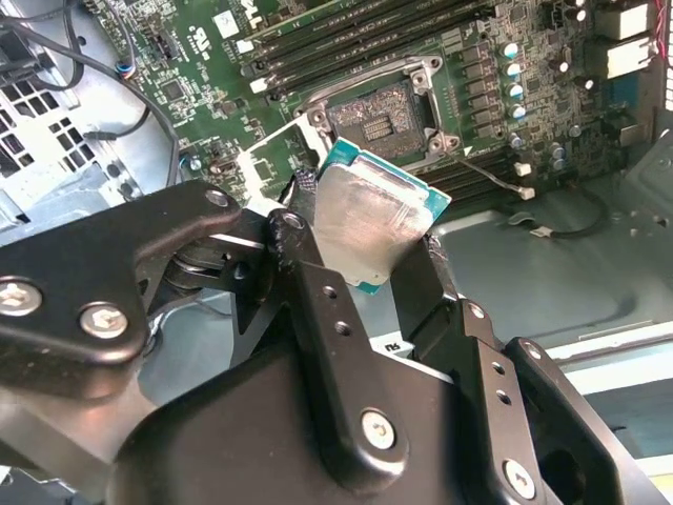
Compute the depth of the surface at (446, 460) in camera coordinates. 7.1 cm
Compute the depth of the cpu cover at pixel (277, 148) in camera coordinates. 30.1 cm
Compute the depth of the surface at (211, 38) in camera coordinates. 26.1 cm
